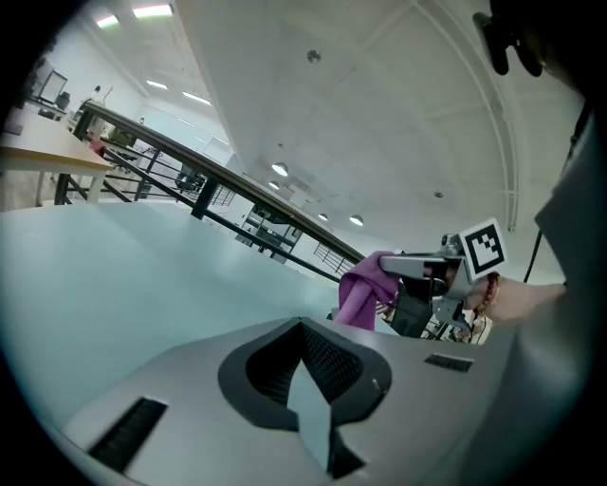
Prompt: The spot at (299, 142) closer than 5 metres to the lens? Return a boolean.
Response: True

Prompt: The spot at (244, 203) closer than 10 metres to the lens? Return a boolean.
Response: True

Prompt: The spot at (246, 154) closer than 3.3 metres to the lens? Return a boolean.
Response: False

Prompt: The spot at (208, 251) closer than 0.2 metres to the lens? Return a boolean.
Response: False

Prompt: The spot at (223, 315) closer than 0.14 metres to the lens? Return a boolean.
Response: False

Prompt: The spot at (334, 210) closer than 3 metres to the lens? Return a boolean.
Response: False

Prompt: Along the viewing direction, how far away is the spot at (338, 177), in m?
Response: 4.40 metres.

